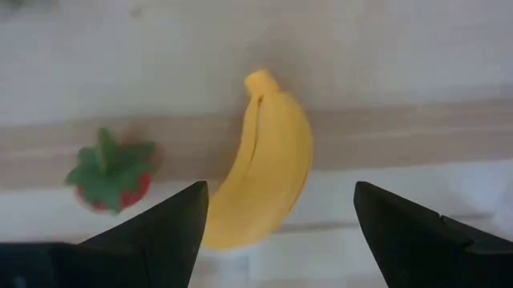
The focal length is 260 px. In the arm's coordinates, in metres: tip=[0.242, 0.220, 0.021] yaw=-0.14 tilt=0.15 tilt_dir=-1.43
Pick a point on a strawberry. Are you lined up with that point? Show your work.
Strawberry: pixel (111, 172)
Spot straight below the gripper: (282, 187)
Offset right in the picture ≈ -0.073 m
Offset up in the picture ≈ 0.005 m
Picture right, in the arm's axes = (cos(yaw), sin(yaw)) = (cos(-0.14), sin(-0.14)) = (0.990, -0.140)
Picture up, in the arm's axes = (-sin(yaw), cos(yaw)) = (0.140, 0.990)
Move = offset right × picture right + offset up × picture up = -0.073 × (0.990, -0.140) + 0.005 × (0.140, 0.990) = (-0.072, 0.015) m
New position = tip + move = (0.242, 0.220) + (-0.072, 0.015) = (0.170, 0.235) m
Length of the move = √((-0.072)² + 0.015²) = 0.074 m
Lined up (within 0.02 m)? 0.074 ≥ 0.02, so no
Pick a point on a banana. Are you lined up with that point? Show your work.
Banana: pixel (264, 172)
Spot straight below the gripper: (282, 187)
Offset right in the picture ≈ -0.008 m
Offset up in the picture ≈ 0.006 m
Picture right, in the arm's axes = (cos(yaw), sin(yaw)) = (cos(-0.14), sin(-0.14)) = (0.990, -0.140)
Picture up, in the arm's axes = (-sin(yaw), cos(yaw)) = (0.140, 0.990)
Move = offset right × picture right + offset up × picture up = -0.008 × (0.990, -0.140) + 0.006 × (0.140, 0.990) = (-0.007, 0.007) m
New position = tip + move = (0.242, 0.220) + (-0.007, 0.007) = (0.235, 0.227) m
Length of the move = √((-0.007)² + 0.007²) = 0.010 m
Lined up (within 0.02 m)? 0.010 < 0.02, so yes
